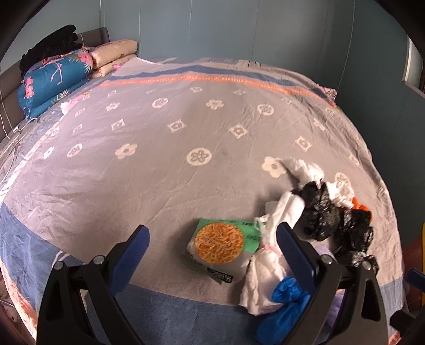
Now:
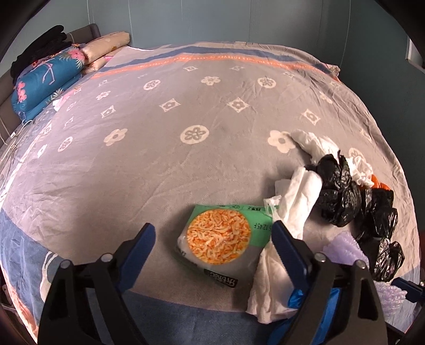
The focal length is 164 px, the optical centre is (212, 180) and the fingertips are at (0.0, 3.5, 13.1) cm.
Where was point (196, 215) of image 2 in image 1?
[201, 227]
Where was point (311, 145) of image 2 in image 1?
[300, 171]
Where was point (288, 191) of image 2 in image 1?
[275, 211]
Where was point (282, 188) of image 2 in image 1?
[271, 208]
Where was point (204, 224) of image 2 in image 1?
[208, 234]
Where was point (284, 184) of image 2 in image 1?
[272, 205]
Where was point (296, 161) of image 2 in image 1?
[286, 185]
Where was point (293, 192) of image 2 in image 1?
[279, 212]
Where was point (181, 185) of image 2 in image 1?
[187, 201]
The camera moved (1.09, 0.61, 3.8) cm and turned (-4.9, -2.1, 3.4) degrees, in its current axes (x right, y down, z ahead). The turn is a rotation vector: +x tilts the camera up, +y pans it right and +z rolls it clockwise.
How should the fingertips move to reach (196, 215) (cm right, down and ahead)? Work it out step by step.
In image 1: (201, 227)
Lens distortion: small
With the camera's turn undone = (201, 227) rotated by (4.9, 2.1, -3.4) degrees = (210, 212)
Disparity in x = 210 − 196 = 14 px
Pixels from centre = 210 − 212 = -2 px
Depth = (focal length × move right − pixels from centre × move ahead) ÷ disparity = (164 × 1.09 − (-2) × 3.8) ÷ 14 = (178.76 − (-7.6)) ÷ 14 = 186.36 ÷ 14 = 13.3 cm
Right of the camera = (x − centre x) × depth ÷ focal length = (196 − 212) × 13.3 ÷ 164 = -1.3 cm
Down from the camera = (y − centre y) × depth ÷ focal length = (215 − 180) × 13.3 ÷ 164 = 2.8 cm
From the fingertips = (right, down, depth) − fingertips = (-1.3, 2.8, 13.3) − (0.0, 3.5, 13.1) = (-1.3, -0.7, 0.2) cm
Between the fingers? yes
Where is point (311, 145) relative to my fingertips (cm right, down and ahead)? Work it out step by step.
In image 1: (300, 171)
Lens distortion: too large to triangulate
Depth by eye ≈ 19.8 cm
Right of the camera ≈ 14.1 cm
Down from the camera ≈ -5.1 cm
From the fingertips = (right, down, depth) − fingertips = (14.1, -5.1, 19.8) − (0.0, 3.5, 13.1) = (14.1, -8.6, 6.7) cm
Between the fingers? no
